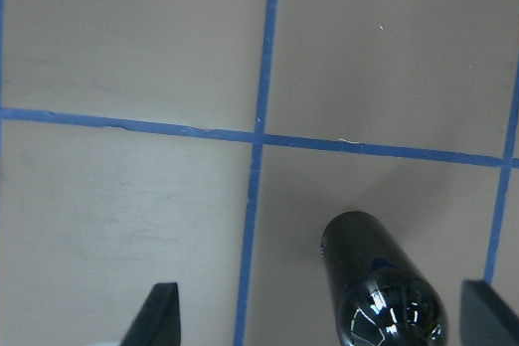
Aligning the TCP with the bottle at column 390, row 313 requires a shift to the right.
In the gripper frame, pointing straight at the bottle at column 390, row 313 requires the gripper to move down.
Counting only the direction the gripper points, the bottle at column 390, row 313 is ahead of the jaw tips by 4.7 in.
